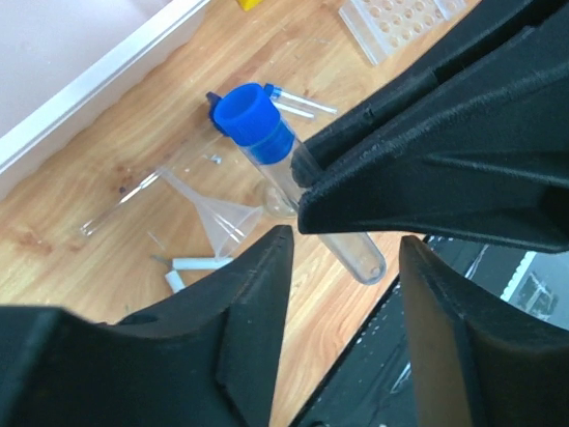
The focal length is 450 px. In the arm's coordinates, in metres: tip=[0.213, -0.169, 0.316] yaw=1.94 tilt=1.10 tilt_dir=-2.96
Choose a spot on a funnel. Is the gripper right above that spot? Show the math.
Funnel: at (229, 219)
Where the gripper would land: (343, 238)
Error right in the picture ≈ -0.011 m
Error up in the picture ≈ 0.032 m
Picture right, in the arm's axes = (cos(yaw), sin(yaw)) = (cos(1.94), sin(1.94)) = (-0.361, 0.933)
Picture up, in the arm's axes = (-sin(yaw), cos(yaw)) = (-0.933, -0.361)
Move = error right × picture right + error up × picture up = -0.011 × (-0.361, 0.933) + 0.032 × (-0.933, -0.361) = (-0.026, -0.022) m
Target = tip + move = (0.213, -0.169) + (-0.026, -0.022) = (0.187, -0.191) m
Distance to move = √((-0.026)² + (-0.022)²) = 0.034 m
Lined up (within 0.02 m)? 0.034 ≥ 0.02, so no
